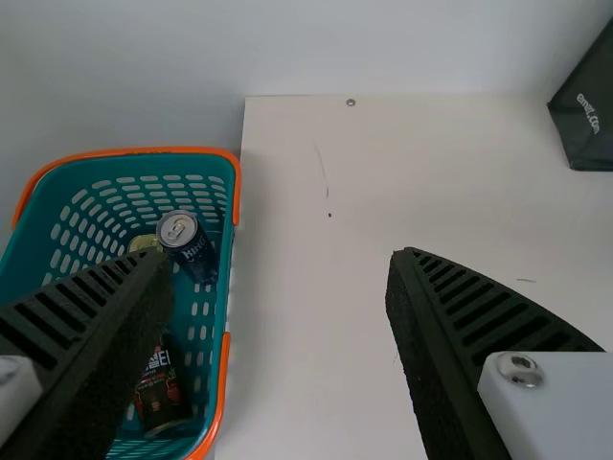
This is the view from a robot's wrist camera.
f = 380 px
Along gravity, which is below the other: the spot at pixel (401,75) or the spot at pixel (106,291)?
The spot at pixel (401,75)
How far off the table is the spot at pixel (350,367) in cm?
0.0 cm
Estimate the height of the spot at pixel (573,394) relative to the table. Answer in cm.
37.7 cm
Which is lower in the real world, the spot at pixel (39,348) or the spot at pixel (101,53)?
The spot at pixel (101,53)
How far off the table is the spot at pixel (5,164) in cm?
2.0 cm
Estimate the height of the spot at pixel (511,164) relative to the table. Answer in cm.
0.0 cm
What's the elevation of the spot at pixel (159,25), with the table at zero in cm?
12.8 cm
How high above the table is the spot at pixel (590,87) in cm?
7.7 cm
